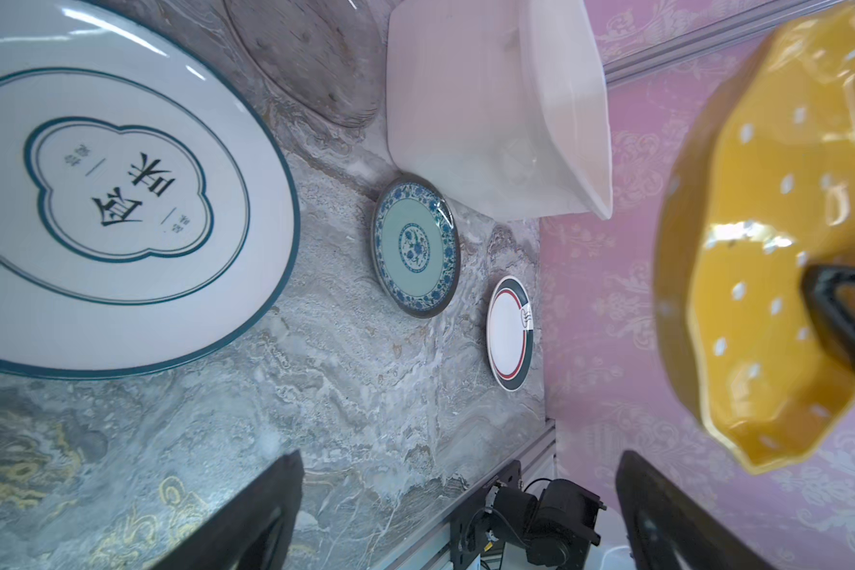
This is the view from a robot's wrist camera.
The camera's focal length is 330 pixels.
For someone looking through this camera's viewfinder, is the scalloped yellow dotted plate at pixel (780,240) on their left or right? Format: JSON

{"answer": "right"}

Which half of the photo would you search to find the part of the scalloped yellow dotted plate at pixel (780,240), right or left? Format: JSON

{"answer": "right"}

